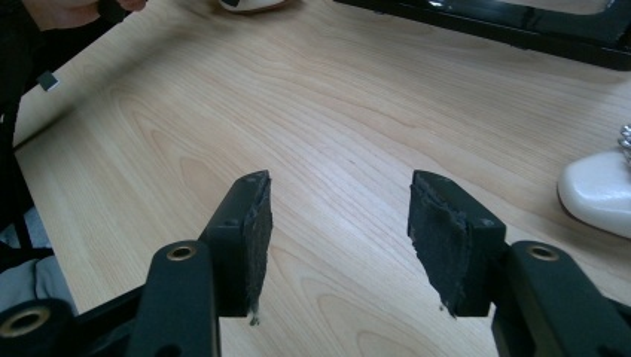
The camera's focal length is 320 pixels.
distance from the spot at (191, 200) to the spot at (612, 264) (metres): 0.262
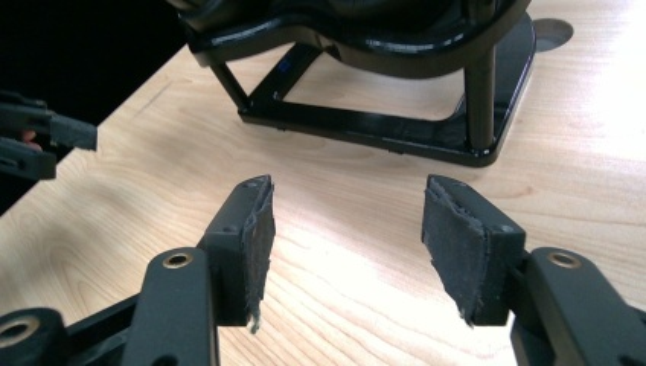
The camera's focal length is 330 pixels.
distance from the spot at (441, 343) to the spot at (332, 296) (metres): 0.070
